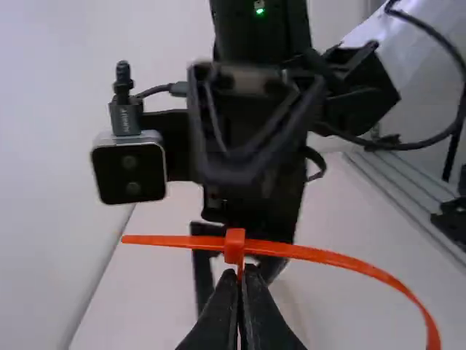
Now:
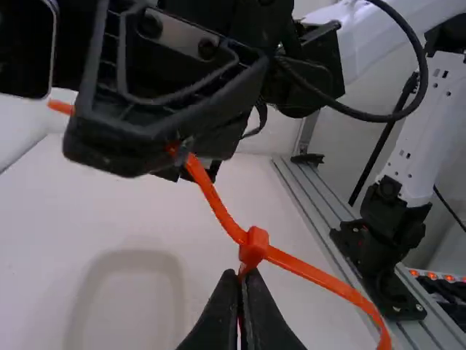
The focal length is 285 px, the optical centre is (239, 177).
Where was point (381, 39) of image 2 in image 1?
[431, 41]
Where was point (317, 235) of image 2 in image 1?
[417, 223]
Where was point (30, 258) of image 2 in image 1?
[165, 302]
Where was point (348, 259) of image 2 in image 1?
[459, 243]
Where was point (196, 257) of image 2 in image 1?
[300, 274]
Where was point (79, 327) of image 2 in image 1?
out of view
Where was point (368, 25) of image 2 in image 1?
[412, 36]
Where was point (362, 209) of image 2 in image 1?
[461, 192]
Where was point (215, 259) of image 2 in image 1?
[319, 272]
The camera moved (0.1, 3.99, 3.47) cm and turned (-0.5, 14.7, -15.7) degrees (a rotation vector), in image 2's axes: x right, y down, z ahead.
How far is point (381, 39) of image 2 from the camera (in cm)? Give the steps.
Match in image 1: (431, 41)
Lens distortion: small
Corrected for the turn = (431, 41) rotated by (0.5, -14.7, 15.7) degrees = (364, 97)
Parallax in y = 97 − 39 = 58 px
Pixels from centre = 97 − 177 = -80 px
Depth = (focal length × move down − pixels from centre × move ahead) / parallax = (285 × 3.99 − (-80) × 3.47) / 58 = (1137.15 − (-277.6)) / 58 = 1414.75 / 58 = 24.4 cm
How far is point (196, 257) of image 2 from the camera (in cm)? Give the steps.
Match in image 1: (300, 274)
Lens distortion: small
Corrected for the turn = (300, 274) rotated by (0.5, -14.7, 15.7) degrees = (199, 273)
Parallax in y = 273 − 257 = 16 px
Pixels from centre = 273 − 177 = 96 px
Depth = (focal length × move down − pixels from centre × move ahead) / parallax = (285 × 3.99 − 96 × 3.47) / 16 = (1137.15 − 333.12) / 16 = 804.03 / 16 = 50.3 cm
